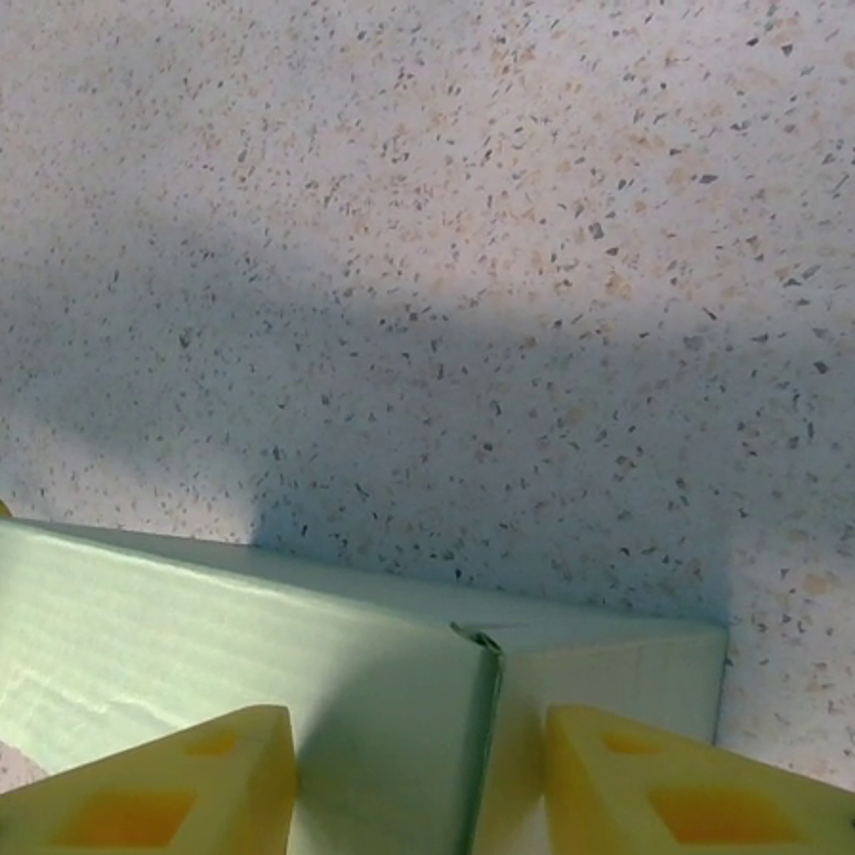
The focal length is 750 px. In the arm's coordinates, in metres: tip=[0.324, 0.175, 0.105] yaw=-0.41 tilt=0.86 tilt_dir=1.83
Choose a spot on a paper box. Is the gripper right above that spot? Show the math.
Paper box: at (212, 651)
Going straight down, the gripper lands at: (414, 743)
Error right in the image ≈ -0.033 m
Error up in the image ≈ 0.011 m
Image right, in the arm's axes = (cos(yaw), sin(yaw)) = (cos(-0.41), sin(-0.41)) = (0.917, -0.399)
Image up, in the arm's axes = (-sin(yaw), cos(yaw)) = (0.399, 0.917)
Move = error right × image right + error up × image up = -0.033 × (0.917, -0.399) + 0.011 × (0.399, 0.917) = (-0.026, 0.023) m
New position = tip + move = (0.324, 0.175) + (-0.026, 0.023) = (0.298, 0.198) m
Distance to move = √((-0.026)² + 0.023²) = 0.035 m
Lined up (within 0.02 m)? 0.035 ≥ 0.02, so no
